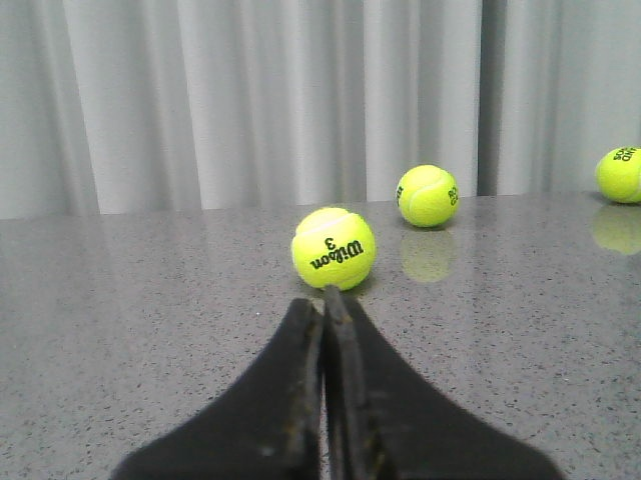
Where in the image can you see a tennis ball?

(335, 249)

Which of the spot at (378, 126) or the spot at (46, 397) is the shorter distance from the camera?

The spot at (46, 397).

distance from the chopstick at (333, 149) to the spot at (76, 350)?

Not in this picture.

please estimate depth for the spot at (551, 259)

437 millimeters.

